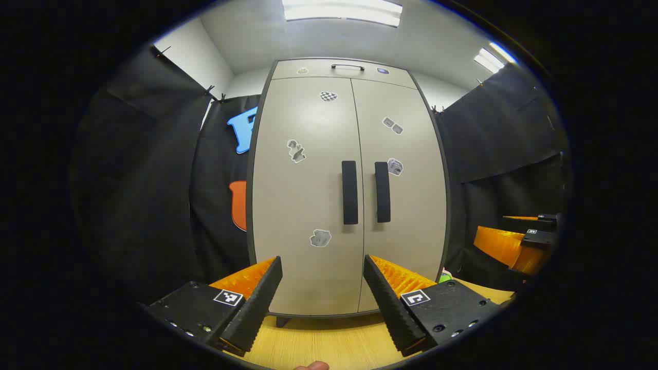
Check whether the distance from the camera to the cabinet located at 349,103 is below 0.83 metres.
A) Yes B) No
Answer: A
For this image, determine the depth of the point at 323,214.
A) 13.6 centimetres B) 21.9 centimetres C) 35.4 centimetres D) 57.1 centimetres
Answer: C
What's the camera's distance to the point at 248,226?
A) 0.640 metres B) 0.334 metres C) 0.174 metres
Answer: B
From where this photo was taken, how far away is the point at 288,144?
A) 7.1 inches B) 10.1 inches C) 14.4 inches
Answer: C
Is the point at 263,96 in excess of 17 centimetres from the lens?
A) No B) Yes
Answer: B
